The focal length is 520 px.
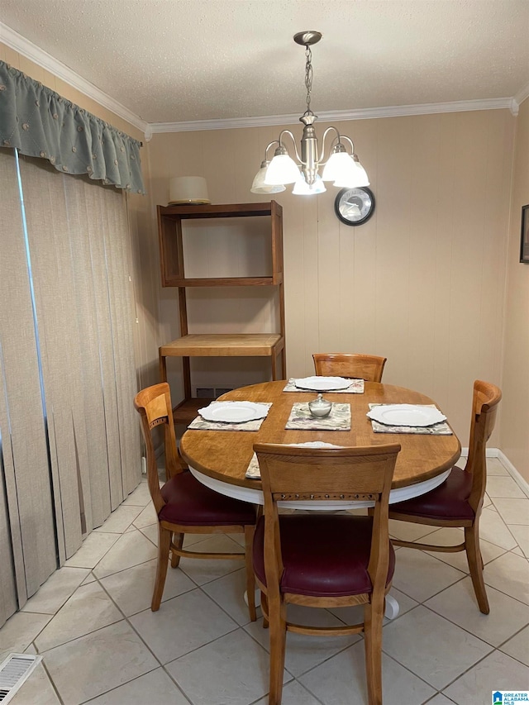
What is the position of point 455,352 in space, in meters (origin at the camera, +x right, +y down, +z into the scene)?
(1.34, 0.00, 3.62)

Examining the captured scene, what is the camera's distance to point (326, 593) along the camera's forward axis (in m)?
1.59

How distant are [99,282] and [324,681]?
220cm

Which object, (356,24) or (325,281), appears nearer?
(356,24)

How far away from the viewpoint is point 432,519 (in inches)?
81.3

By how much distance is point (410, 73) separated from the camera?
2.79 meters

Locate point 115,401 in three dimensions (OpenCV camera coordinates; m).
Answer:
(-0.89, 0.29, 3.06)

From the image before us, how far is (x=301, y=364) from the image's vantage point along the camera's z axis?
12.4 feet

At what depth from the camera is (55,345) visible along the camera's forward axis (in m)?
2.45

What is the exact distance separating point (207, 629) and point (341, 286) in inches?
93.1

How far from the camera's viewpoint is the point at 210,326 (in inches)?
150

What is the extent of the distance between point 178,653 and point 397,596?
37.6 inches

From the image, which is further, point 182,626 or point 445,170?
point 445,170

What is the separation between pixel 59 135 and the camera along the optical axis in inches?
91.7

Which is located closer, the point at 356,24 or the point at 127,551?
the point at 356,24

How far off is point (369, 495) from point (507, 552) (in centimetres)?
147

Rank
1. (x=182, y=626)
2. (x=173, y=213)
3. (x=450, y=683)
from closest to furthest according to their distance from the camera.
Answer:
1. (x=450, y=683)
2. (x=182, y=626)
3. (x=173, y=213)

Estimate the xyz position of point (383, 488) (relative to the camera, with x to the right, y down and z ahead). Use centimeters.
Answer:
(35, 39, 150)

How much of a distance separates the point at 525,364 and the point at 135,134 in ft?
9.60

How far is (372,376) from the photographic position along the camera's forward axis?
3057 mm

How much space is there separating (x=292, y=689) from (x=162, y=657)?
502 millimetres

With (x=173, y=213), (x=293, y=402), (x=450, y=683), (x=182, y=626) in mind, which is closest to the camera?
(x=450, y=683)

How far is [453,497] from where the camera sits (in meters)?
2.11
